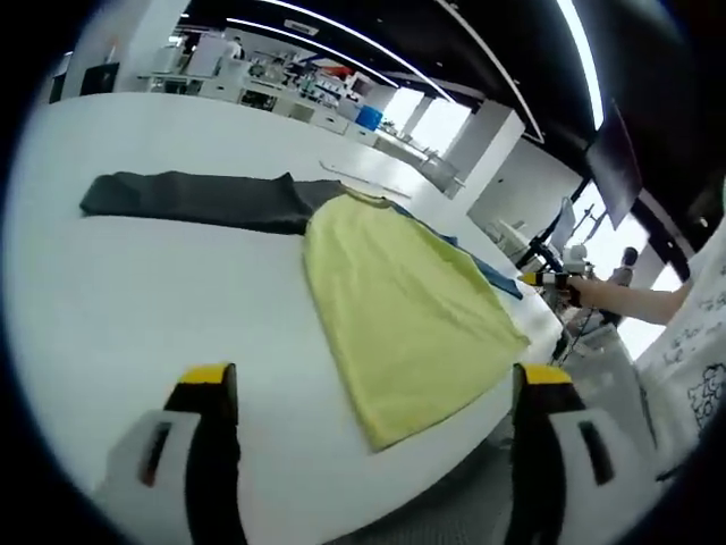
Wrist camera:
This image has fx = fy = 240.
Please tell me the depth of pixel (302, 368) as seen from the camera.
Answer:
15.8 cm
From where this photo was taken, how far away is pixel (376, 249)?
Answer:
33.9 cm
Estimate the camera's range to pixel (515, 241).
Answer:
209.6 cm
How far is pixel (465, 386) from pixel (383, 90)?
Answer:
802.1 cm
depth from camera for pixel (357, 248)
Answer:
31.6 cm
